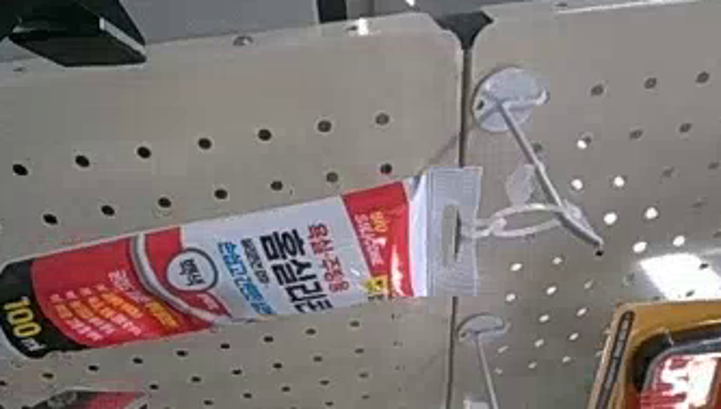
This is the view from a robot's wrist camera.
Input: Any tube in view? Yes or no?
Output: yes
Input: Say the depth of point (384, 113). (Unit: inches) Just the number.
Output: 9.2
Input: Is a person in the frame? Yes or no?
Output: no
